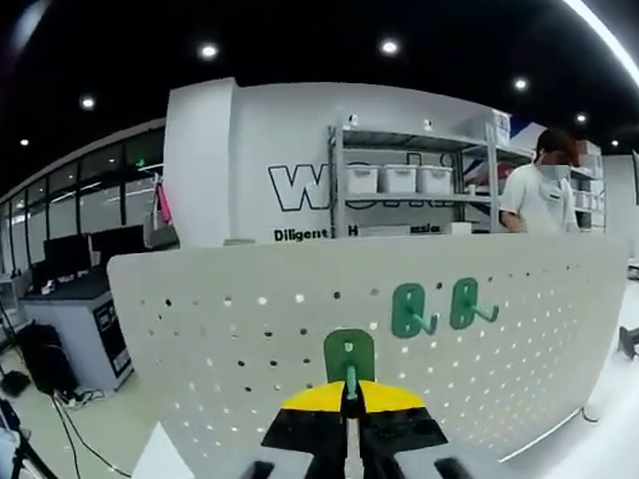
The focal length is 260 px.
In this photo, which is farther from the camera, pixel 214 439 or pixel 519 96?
pixel 519 96

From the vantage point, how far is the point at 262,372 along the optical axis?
0.599 feet

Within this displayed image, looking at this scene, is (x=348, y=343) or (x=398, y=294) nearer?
(x=348, y=343)

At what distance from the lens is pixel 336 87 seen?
8.239 feet

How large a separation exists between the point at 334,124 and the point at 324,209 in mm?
896

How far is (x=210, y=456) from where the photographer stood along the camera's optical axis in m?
0.193

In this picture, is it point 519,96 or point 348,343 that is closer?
point 348,343

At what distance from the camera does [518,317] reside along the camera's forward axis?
19.1cm

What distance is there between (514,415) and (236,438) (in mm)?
338

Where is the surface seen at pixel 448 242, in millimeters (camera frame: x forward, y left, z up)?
(178, -95, -1)

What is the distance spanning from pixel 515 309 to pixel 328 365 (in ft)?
0.641

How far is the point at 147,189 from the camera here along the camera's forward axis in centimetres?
284.4

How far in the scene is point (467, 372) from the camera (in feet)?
0.636

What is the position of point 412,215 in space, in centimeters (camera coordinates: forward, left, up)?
(264.7, -97.7, 26.6)

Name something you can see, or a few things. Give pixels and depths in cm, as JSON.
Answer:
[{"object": "white pegboard", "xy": [253, 339], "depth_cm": 17.9}, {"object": "green hook", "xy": [349, 358], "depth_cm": 11.3}]

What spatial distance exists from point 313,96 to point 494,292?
281.0 centimetres

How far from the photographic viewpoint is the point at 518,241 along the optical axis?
0.182 m

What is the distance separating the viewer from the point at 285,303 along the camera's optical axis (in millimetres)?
177
